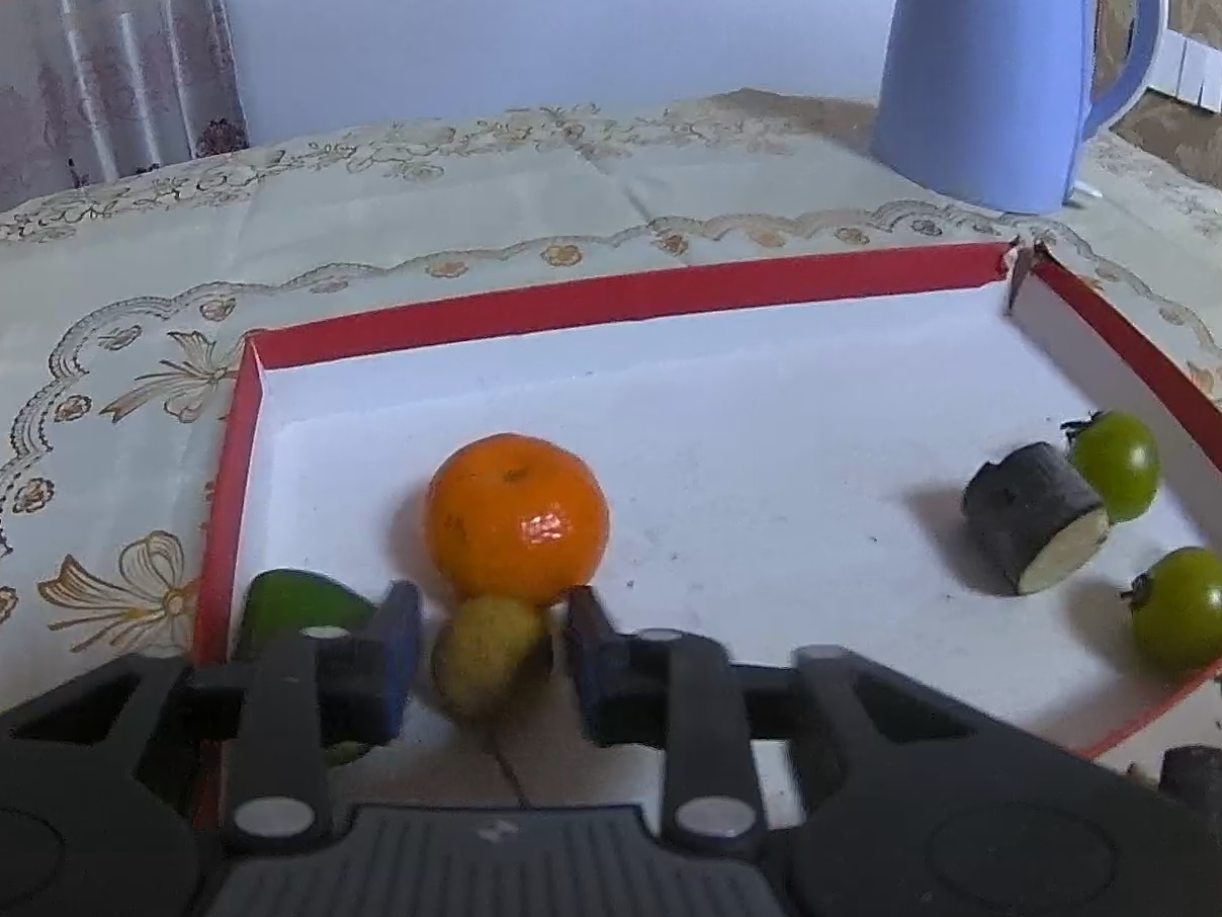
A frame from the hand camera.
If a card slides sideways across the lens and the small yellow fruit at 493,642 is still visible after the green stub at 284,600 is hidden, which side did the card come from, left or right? Left.
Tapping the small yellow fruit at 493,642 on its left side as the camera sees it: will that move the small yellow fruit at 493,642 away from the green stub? Yes.
